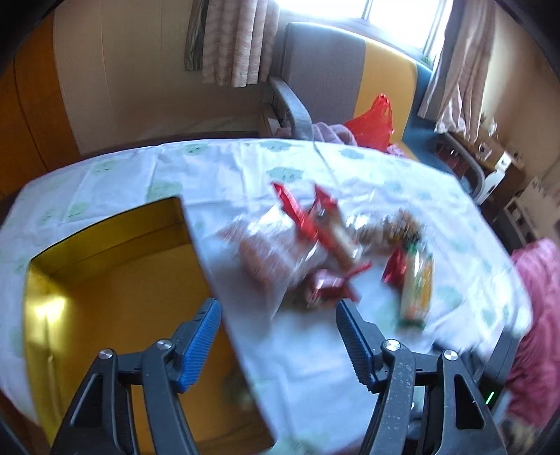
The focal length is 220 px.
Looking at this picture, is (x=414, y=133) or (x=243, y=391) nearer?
(x=243, y=391)

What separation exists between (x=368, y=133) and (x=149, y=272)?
766 mm

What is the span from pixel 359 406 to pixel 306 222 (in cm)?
22.2

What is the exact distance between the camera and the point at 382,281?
0.899 feet

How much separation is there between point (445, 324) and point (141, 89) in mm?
1577

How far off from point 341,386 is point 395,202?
13.61 inches

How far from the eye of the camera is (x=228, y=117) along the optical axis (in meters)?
1.122

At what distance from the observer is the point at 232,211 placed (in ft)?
0.977

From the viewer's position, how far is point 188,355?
6.9 centimetres

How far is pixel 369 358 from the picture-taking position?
6.8cm

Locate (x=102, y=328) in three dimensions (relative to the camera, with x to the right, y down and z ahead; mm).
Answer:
(-209, 100, 178)

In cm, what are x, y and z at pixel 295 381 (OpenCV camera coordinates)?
(1.8, 14.0, 18.8)

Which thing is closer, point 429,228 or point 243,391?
point 243,391

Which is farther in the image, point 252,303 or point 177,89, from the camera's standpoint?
point 177,89

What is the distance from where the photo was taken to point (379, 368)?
0.209 ft

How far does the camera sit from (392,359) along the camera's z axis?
64 millimetres

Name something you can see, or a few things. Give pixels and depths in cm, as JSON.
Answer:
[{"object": "red snack", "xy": [326, 285], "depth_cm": 22.7}, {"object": "gold tin", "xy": [105, 266], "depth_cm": 21.9}]

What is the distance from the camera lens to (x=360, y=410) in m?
0.173
